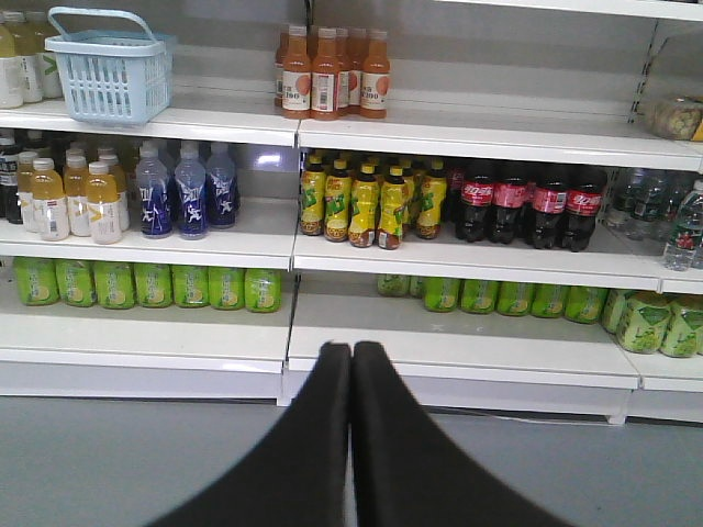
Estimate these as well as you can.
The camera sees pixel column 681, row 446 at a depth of 1.40 metres.
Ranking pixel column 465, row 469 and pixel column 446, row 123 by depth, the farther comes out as pixel column 446, row 123.
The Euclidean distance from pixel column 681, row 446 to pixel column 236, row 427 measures 1.13 metres.
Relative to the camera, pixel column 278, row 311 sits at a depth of 1.48 metres.
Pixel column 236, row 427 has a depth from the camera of 1.35 metres.
